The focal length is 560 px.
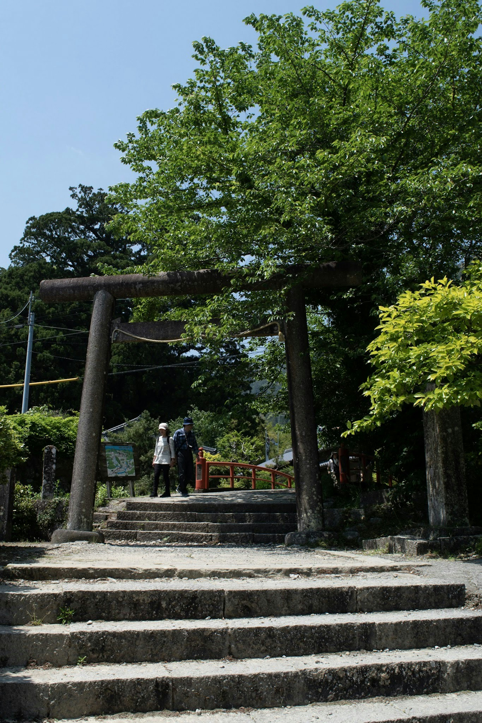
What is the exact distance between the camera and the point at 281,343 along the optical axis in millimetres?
12938

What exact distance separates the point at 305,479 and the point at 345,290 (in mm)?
3939

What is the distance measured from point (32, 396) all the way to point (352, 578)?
2991 centimetres

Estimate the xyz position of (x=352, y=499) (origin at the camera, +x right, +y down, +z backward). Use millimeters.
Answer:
(2242, 2785, -11320)

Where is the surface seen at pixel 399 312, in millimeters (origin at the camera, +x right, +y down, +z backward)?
(1933, -592, -6840)

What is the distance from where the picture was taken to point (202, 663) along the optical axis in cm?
367

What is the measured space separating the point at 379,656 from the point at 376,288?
7187mm

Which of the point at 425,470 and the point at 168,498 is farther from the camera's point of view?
the point at 168,498

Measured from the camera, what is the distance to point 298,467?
951 cm

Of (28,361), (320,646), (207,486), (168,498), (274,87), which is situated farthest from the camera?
(28,361)

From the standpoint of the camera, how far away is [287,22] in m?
10.7

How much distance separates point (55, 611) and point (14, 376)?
104ft

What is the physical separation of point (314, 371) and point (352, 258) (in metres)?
2.82

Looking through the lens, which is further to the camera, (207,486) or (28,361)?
(28,361)

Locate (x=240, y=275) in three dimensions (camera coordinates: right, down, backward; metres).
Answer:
(-0.01, -1.42, -9.34)

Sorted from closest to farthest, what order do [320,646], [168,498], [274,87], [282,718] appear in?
[282,718] → [320,646] → [274,87] → [168,498]

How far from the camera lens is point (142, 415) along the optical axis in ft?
102

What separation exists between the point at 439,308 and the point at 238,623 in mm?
3785

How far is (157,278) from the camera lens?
10.1 m

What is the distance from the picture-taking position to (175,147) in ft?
36.7

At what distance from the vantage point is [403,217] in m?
9.20

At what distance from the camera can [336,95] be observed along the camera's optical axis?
35.0ft
